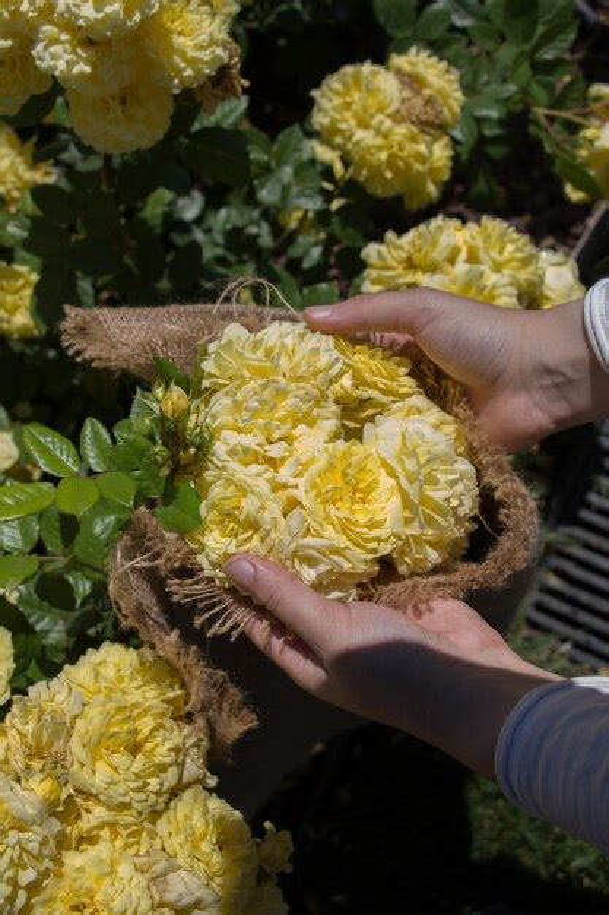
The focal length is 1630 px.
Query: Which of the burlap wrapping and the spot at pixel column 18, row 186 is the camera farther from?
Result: spot at pixel column 18, row 186
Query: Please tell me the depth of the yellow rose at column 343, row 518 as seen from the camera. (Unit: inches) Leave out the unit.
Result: 35
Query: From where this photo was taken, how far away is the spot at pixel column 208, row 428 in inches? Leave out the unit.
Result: 35
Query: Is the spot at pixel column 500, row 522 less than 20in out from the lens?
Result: no
